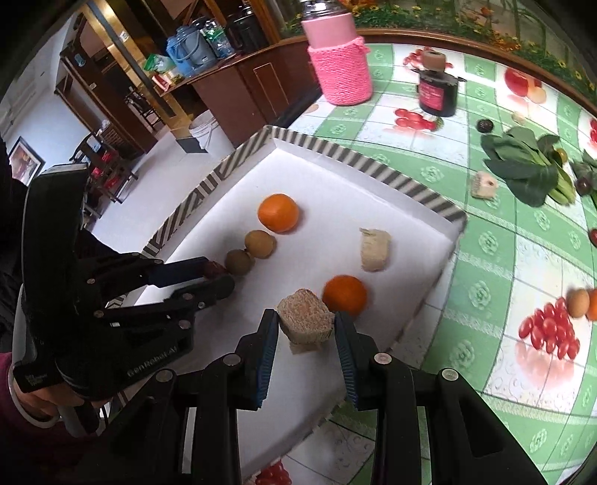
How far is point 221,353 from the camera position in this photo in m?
0.172

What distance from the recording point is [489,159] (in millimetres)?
176

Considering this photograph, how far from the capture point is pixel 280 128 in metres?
0.217

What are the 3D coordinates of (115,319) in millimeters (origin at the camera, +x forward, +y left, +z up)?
(92, 105, -35)

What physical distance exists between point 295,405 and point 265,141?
0.863 feet

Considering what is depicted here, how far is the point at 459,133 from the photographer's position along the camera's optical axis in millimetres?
208

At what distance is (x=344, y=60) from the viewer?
0.701 feet

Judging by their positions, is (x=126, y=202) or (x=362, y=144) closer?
(x=362, y=144)

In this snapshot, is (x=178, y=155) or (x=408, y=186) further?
(x=178, y=155)

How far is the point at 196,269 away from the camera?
17.9cm

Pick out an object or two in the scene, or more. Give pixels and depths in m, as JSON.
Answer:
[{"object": "green fruit-print tablecloth", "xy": [496, 261], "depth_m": 0.142}, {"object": "pale chunk", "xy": [374, 249], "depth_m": 0.152}]

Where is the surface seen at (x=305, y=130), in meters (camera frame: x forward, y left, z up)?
(0.280, -0.001, 0.173)

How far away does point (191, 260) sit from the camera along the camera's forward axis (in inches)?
6.96

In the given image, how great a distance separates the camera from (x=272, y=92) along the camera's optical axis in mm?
1077

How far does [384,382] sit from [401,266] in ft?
0.378

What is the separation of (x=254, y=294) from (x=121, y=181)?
3.427 meters

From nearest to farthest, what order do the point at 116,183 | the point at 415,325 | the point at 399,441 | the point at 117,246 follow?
the point at 399,441
the point at 415,325
the point at 117,246
the point at 116,183

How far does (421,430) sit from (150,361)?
177mm
